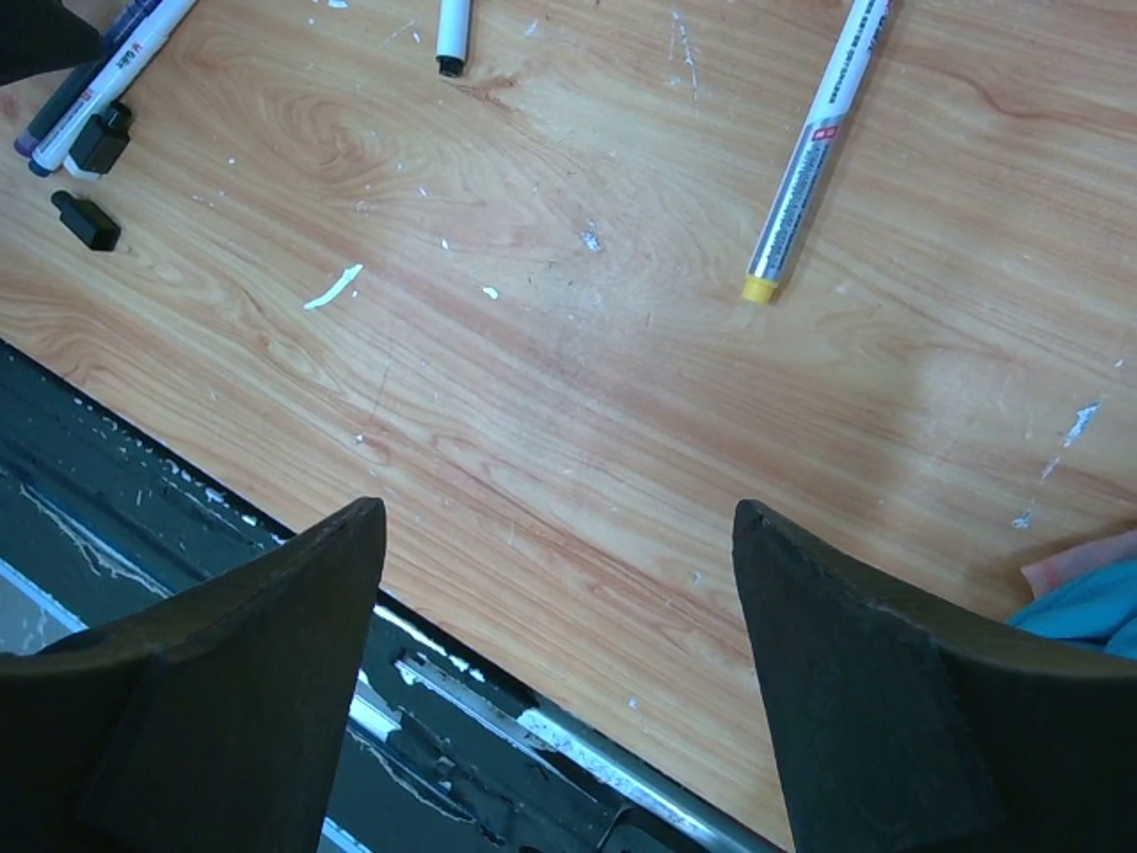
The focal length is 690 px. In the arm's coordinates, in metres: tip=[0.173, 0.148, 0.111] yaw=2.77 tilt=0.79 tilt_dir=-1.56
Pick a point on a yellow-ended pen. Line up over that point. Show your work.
Yellow-ended pen: at (818, 151)
Spot straight below the gripper: (646, 437)
Error right in the image ≈ 0.053 m
Error up in the image ≈ 0.090 m
Image right, in the arm's axes = (cos(yaw), sin(yaw)) = (cos(2.77), sin(2.77)) = (-0.932, 0.363)
Image up, in the arm's axes = (-sin(yaw), cos(yaw)) = (-0.363, -0.932)
Move = error right × image right + error up × image up = 0.053 × (-0.932, 0.363) + 0.090 × (-0.363, -0.932) = (-0.082, -0.065) m
New position = tip + move = (0.173, 0.148) + (-0.082, -0.065) = (0.091, 0.083) m
Distance to move = √((-0.082)² + (-0.065)²) = 0.105 m
Lined up already (within 0.02 m)? 0.105 ≥ 0.02, so no
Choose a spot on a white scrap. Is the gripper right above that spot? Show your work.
White scrap: at (336, 288)
Spot straight below the gripper: (646, 437)
Error right in the image ≈ -0.130 m
Error up in the image ≈ 0.053 m
Image right, in the arm's axes = (cos(yaw), sin(yaw)) = (cos(2.77), sin(2.77)) = (-0.932, 0.363)
Image up, in the arm's axes = (-sin(yaw), cos(yaw)) = (-0.363, -0.932)
Move = error right × image right + error up × image up = -0.130 × (-0.932, 0.363) + 0.053 × (-0.363, -0.932) = (0.102, -0.097) m
New position = tip + move = (0.173, 0.148) + (0.102, -0.097) = (0.275, 0.051) m
Distance to move = √(0.102² + (-0.097)²) = 0.141 m
Lined up (within 0.02 m)? 0.141 ≥ 0.02, so no
